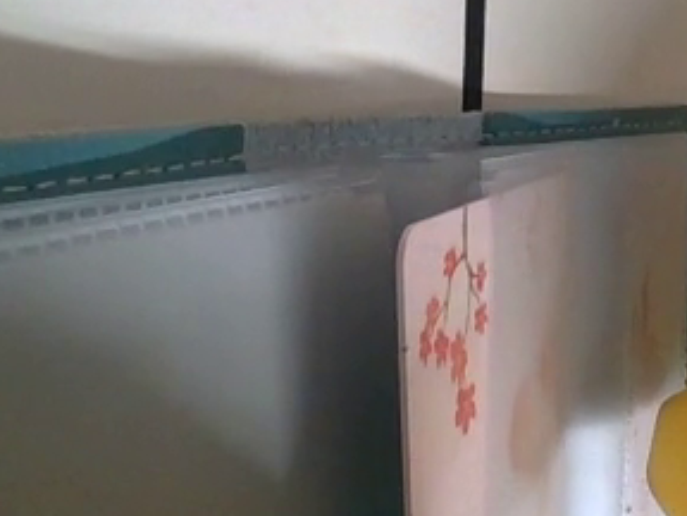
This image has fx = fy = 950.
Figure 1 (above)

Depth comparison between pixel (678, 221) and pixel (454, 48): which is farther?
Pixel (678, 221).
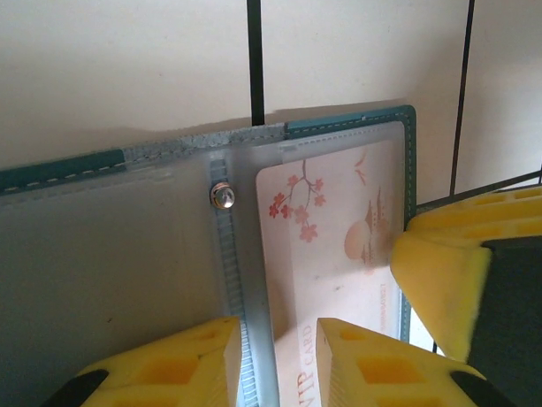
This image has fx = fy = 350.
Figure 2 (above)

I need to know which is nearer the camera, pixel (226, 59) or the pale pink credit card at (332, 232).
Pixel (226, 59).
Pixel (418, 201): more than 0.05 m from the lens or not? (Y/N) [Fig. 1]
Y.
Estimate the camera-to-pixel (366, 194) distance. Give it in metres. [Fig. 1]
0.104 m.
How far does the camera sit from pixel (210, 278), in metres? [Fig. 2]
0.091 m.
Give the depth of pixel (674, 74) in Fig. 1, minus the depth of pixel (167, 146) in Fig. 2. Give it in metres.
0.077 m.
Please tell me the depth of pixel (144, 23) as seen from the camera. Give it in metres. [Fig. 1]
0.092 m.
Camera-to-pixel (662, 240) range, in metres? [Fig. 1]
0.155 m.
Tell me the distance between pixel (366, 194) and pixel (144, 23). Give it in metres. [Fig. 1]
0.029 m.
